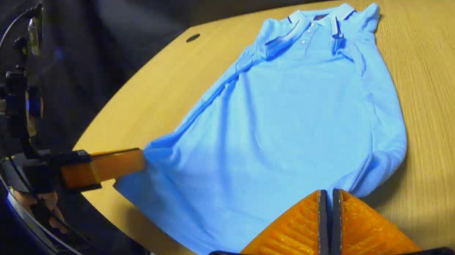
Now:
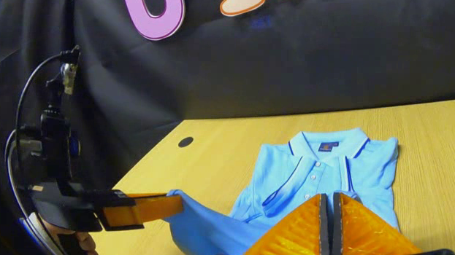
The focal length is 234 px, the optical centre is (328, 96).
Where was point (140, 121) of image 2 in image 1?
[145, 34]
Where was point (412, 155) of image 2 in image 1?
[392, 21]
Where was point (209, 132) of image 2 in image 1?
[215, 27]
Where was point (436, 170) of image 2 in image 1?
[410, 27]
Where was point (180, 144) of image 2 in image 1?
[188, 40]
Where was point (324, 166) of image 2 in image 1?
[318, 26]
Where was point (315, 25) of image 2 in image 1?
out of view
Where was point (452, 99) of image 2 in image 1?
out of view
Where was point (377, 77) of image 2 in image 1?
out of view
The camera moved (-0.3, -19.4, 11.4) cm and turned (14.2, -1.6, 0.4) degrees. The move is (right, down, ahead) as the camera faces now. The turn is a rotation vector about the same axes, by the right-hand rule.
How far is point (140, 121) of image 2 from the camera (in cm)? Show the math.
Same point in image 1: (145, 34)
Lens distortion: too large to triangulate
Estimated depth ≈ 64.2 cm
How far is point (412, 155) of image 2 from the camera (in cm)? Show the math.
Same point in image 1: (392, 21)
Lens distortion: too large to triangulate
Estimated depth ≈ 40.3 cm
